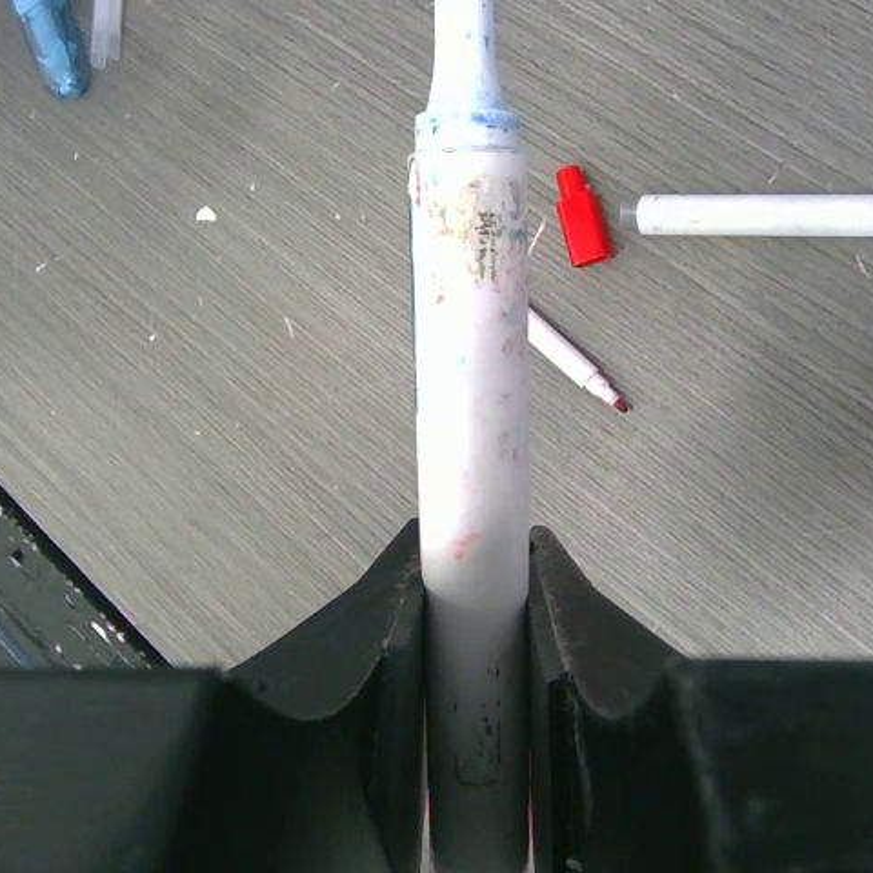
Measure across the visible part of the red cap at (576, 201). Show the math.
Actual size ≈ 3.5 cm
Opposite edges: (567, 166), (593, 262)
Size in the image = √((593 − 567)² + (262 − 166)²) = 99 px
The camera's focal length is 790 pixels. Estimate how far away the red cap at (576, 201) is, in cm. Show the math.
Distance = focal length × actual size / size in the image = 790 × 3.5 / 99 = 27.9 cm
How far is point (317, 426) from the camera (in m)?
0.332
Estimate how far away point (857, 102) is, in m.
0.242
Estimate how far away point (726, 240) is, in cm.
26.2
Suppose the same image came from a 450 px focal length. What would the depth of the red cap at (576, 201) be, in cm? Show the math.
Distance = focal length × actual size / size in the image = 450 × 3.5 / 99 = 15.9 cm
